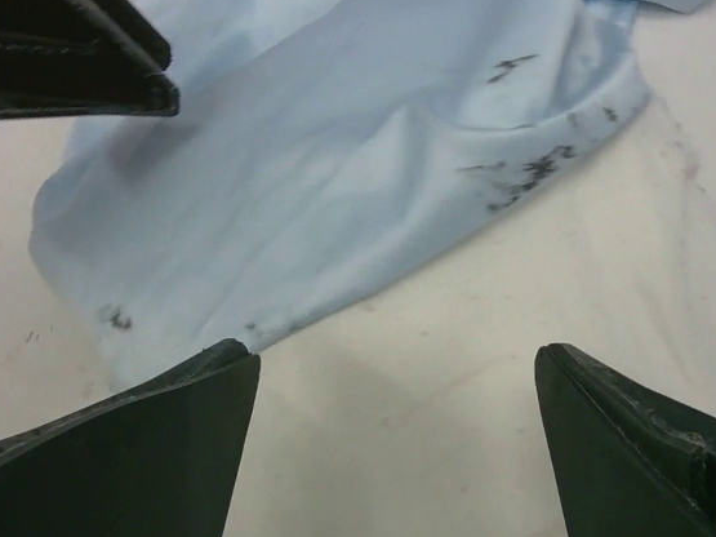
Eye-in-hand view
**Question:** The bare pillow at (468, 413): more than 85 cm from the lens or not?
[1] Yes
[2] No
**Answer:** [2] No

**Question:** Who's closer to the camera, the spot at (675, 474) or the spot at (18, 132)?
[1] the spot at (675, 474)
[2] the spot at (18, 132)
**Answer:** [1] the spot at (675, 474)

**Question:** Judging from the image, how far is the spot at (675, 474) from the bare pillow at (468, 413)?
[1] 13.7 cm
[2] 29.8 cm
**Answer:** [2] 29.8 cm

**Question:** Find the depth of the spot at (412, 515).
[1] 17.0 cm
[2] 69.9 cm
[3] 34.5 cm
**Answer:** [3] 34.5 cm

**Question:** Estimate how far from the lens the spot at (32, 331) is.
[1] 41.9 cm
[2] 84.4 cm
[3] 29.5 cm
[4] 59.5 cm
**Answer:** [1] 41.9 cm

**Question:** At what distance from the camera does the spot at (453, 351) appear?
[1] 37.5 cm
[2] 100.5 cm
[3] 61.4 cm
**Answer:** [1] 37.5 cm

